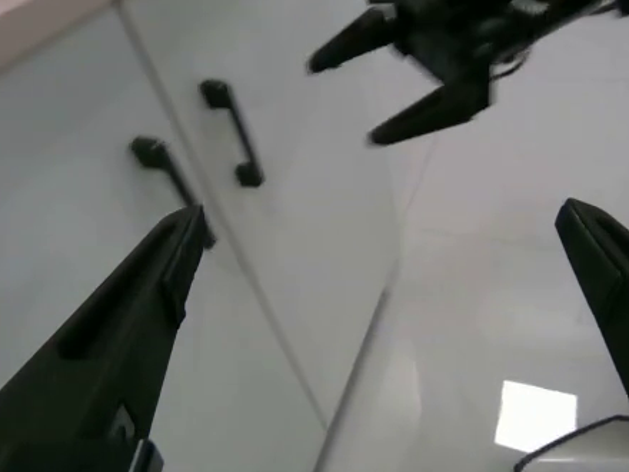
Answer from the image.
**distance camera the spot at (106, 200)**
Around 0.337 metres.

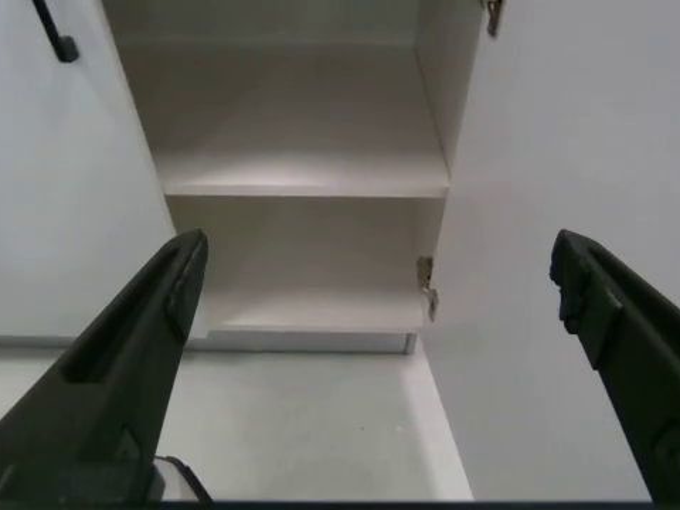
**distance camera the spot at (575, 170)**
Around 0.322 metres.

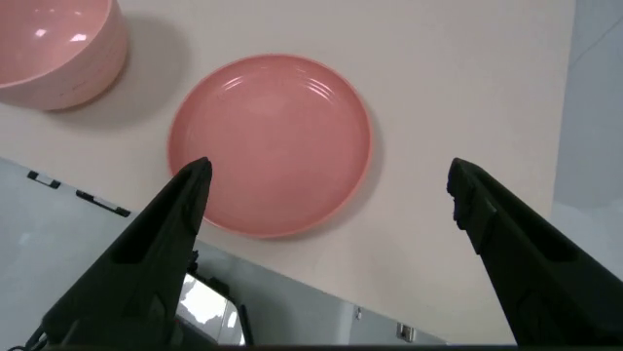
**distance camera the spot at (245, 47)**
Around 0.330 metres.

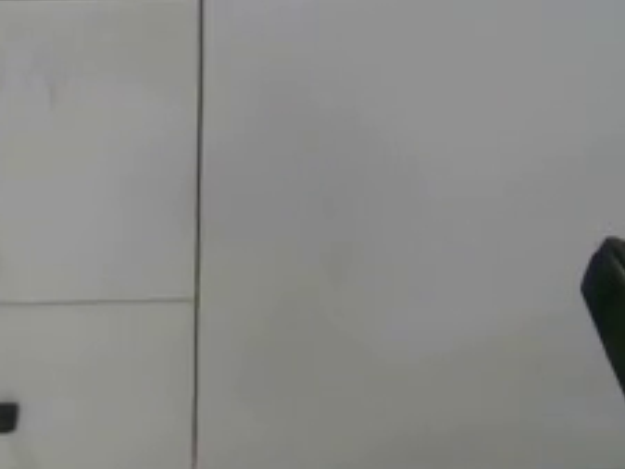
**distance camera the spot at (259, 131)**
Around 0.542 metres.

